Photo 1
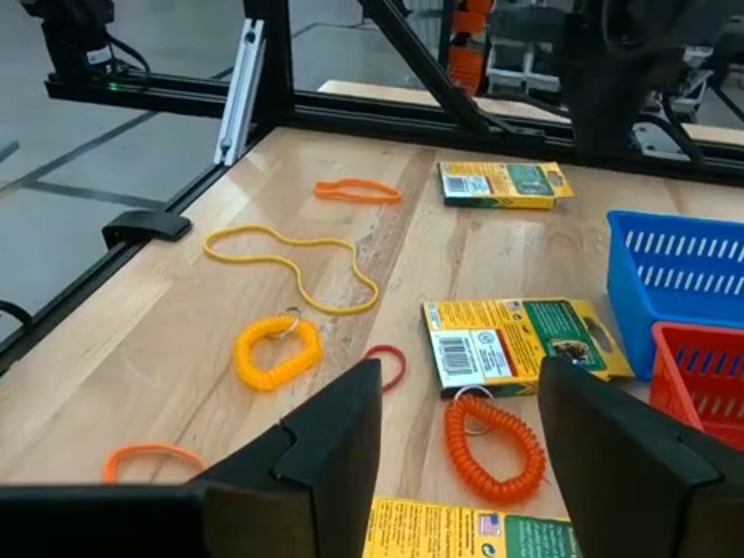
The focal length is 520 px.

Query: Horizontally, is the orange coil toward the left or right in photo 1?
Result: Right.
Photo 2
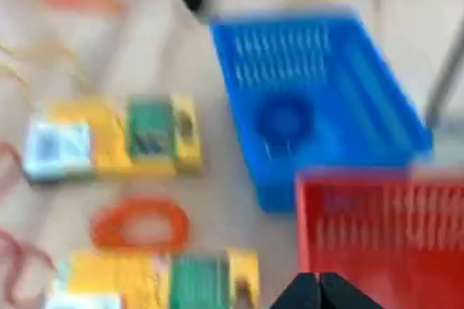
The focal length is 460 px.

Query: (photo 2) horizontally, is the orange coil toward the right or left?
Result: Left.
